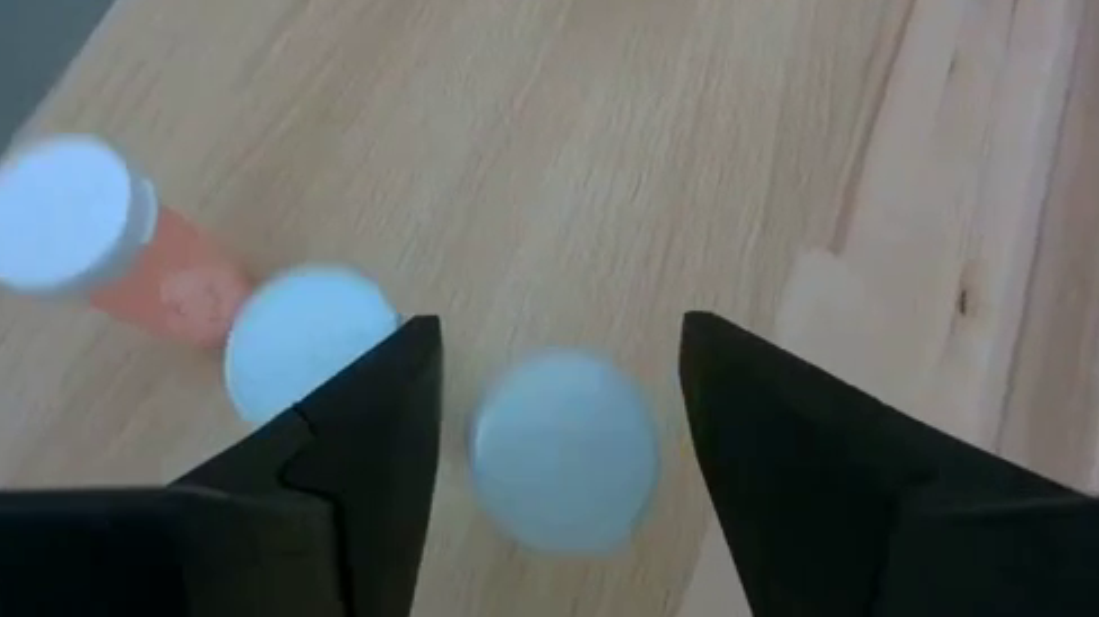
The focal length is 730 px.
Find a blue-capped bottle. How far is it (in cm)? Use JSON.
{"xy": [559, 446], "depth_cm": 9.7}
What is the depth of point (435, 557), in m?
0.15
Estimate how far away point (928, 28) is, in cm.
35.8
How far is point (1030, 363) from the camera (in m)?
0.30
